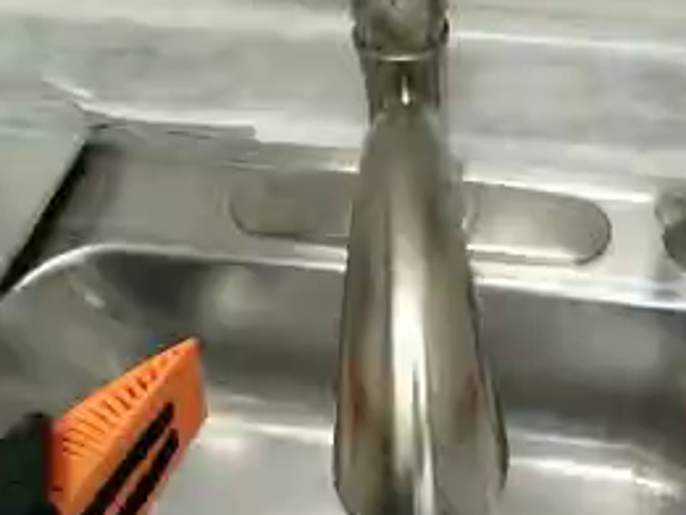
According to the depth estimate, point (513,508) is 0.523 meters from the camera.
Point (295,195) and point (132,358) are 0.203 meters apart.
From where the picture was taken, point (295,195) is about 0.461 meters away.
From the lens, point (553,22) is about 0.390 meters away.
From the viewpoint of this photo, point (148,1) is 0.452 meters away.
